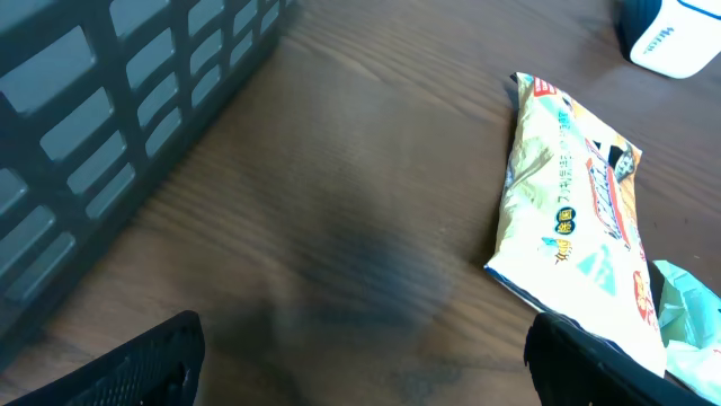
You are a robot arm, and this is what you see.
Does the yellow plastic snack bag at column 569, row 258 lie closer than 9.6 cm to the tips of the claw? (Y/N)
N
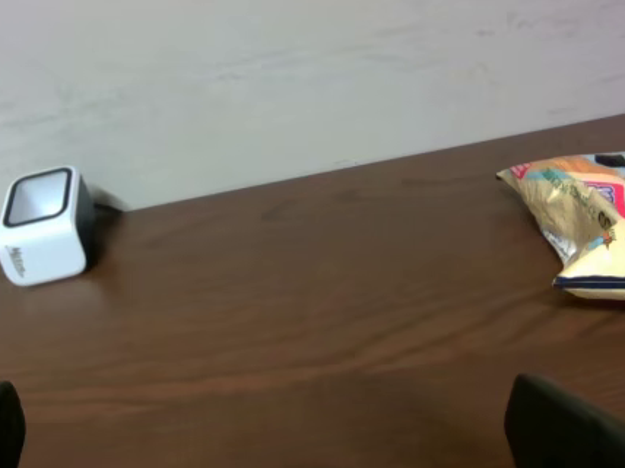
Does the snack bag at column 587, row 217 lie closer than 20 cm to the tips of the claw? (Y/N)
N
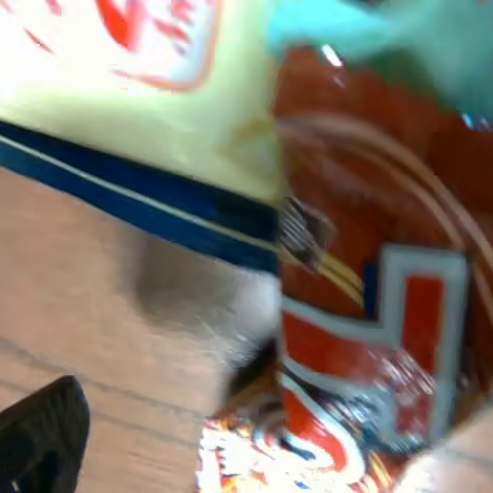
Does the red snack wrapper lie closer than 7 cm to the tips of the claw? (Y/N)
Y
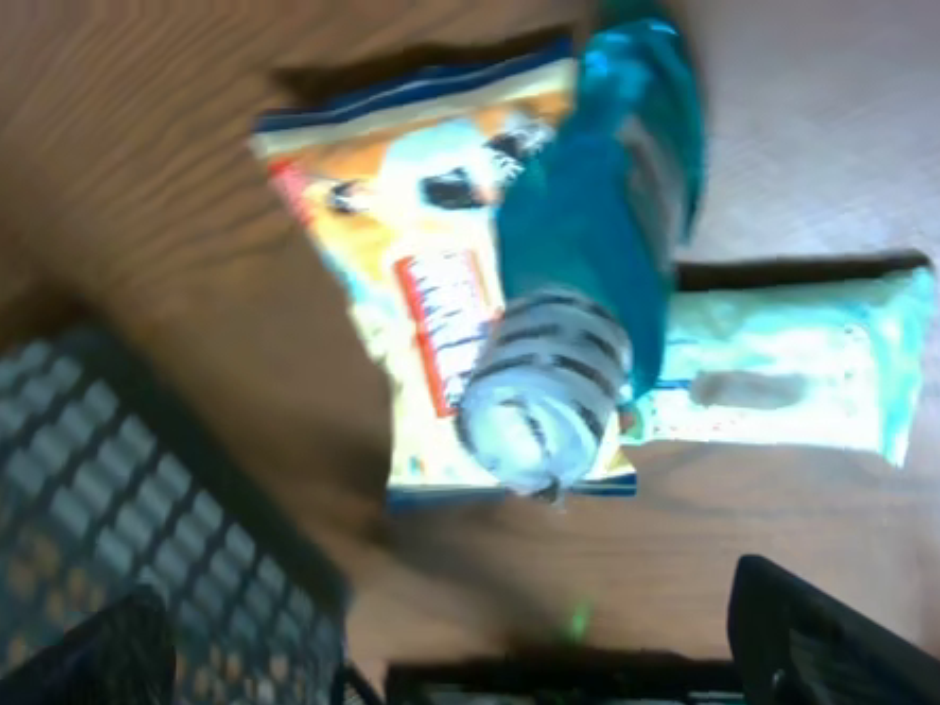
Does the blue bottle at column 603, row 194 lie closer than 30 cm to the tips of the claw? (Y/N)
Y
